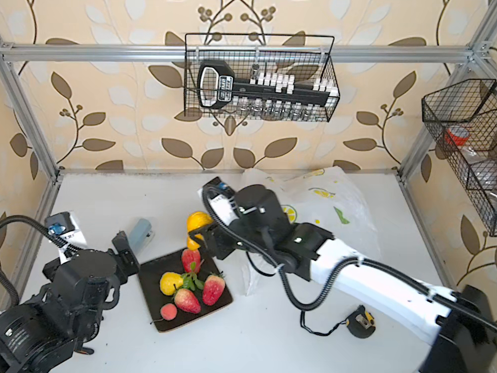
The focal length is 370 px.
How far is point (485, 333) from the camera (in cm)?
46.3
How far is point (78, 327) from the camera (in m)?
0.470
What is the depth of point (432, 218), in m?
1.156
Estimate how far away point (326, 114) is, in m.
0.924
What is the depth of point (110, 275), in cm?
45.5
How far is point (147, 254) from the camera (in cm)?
103.2
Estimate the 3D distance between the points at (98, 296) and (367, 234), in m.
0.735
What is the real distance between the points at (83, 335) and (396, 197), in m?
1.053
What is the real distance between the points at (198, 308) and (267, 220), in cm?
40.2
